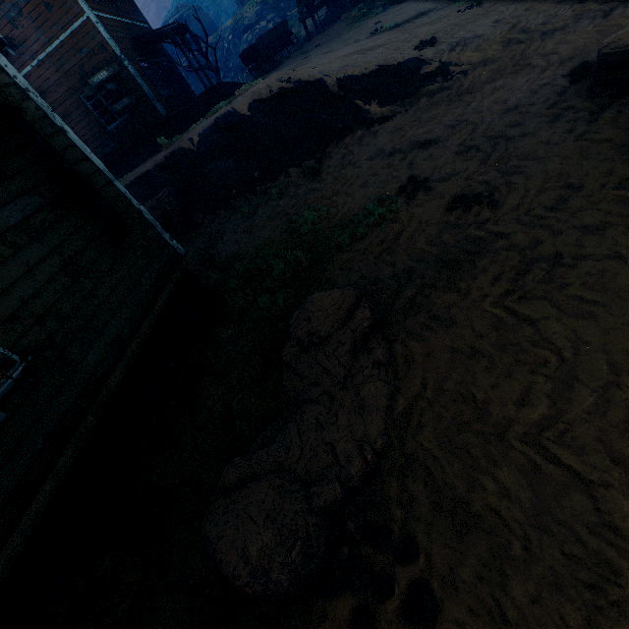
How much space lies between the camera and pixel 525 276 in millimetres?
3311

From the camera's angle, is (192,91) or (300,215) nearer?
(300,215)

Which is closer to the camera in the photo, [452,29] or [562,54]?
[562,54]

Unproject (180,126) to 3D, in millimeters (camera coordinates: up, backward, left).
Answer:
(9706, -16219, 6918)

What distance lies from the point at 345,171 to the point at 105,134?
1395 centimetres

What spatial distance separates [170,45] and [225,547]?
5807 centimetres

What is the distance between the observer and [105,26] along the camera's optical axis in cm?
1321

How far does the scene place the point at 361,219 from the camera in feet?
18.5

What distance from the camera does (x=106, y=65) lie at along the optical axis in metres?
13.6

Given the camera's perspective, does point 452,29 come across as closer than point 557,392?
No

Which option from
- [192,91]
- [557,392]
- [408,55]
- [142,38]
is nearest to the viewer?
[557,392]

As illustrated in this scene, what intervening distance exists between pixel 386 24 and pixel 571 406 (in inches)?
693

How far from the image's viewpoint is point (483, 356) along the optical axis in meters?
2.95

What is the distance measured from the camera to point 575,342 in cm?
265

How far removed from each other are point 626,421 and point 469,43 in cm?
1010

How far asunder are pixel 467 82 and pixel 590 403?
339 inches

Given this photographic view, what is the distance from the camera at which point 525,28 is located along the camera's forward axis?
7637 millimetres

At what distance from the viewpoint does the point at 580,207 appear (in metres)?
3.57

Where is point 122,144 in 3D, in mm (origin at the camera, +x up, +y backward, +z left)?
(8347, -15484, 9460)

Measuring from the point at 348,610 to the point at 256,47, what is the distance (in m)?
23.8

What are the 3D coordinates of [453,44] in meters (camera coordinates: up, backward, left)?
(7.31, -8.52, -3.77)

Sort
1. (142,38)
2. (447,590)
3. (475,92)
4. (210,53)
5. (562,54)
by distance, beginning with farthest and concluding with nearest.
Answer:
(210,53)
(142,38)
(475,92)
(562,54)
(447,590)

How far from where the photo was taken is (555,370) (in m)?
2.58
